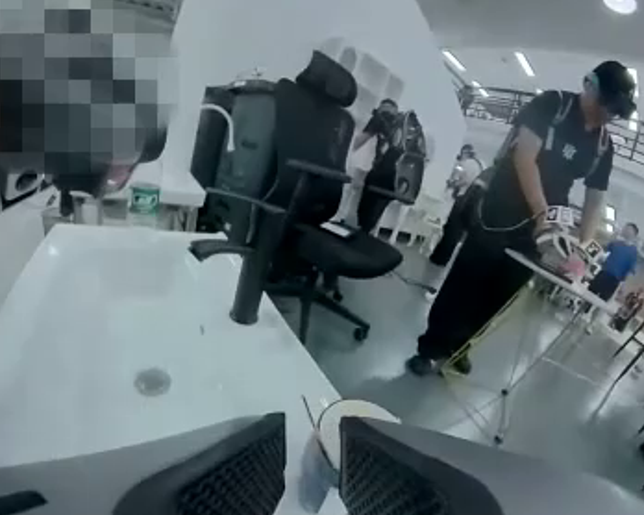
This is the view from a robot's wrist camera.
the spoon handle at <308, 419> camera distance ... 28.7cm
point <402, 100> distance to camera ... 308.2cm
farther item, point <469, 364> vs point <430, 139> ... point <430, 139>
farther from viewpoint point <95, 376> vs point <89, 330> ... point <89, 330>
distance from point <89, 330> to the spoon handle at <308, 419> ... 30.8cm
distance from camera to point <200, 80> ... 133.2cm
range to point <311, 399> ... 31.5cm
